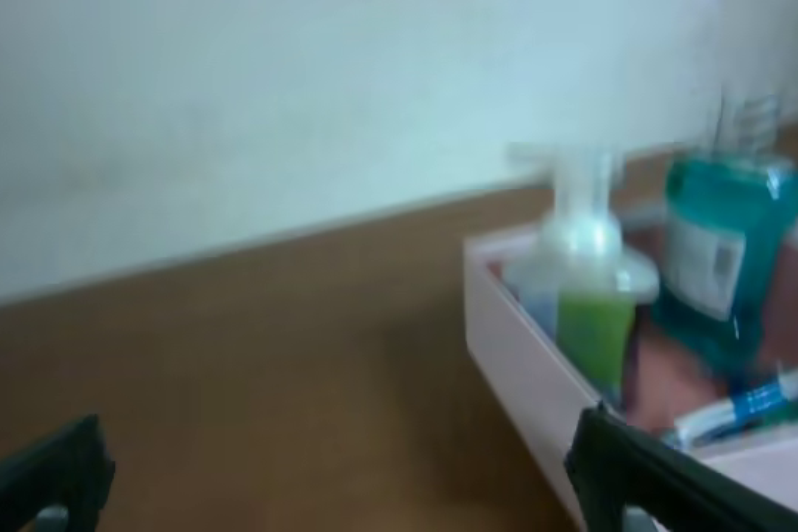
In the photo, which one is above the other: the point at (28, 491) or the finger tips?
the finger tips
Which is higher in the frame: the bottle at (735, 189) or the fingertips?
the bottle at (735, 189)
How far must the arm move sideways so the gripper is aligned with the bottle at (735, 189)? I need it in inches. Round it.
9 inches right
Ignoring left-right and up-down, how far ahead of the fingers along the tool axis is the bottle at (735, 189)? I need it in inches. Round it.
~8 inches
